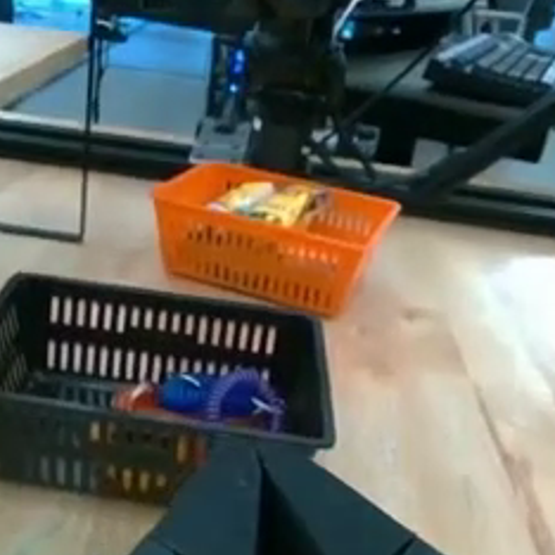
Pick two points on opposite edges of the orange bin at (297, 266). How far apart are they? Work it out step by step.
True size ≈ 14.9 cm
Edges: (155, 207), (369, 261)
Size in the image = √((369 − 155)² + (261 − 207)²) = 221 px
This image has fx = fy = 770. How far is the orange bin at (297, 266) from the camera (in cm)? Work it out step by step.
Distance from the camera = focal length × true size / size in the image = 770 × 14.9 / 221 = 51.9 cm
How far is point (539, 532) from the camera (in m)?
0.350
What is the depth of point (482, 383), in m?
0.465
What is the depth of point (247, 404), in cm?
35.5
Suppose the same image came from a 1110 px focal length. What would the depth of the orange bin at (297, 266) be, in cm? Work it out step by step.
Distance from the camera = focal length × true size / size in the image = 1110 × 14.9 / 221 = 74.8 cm
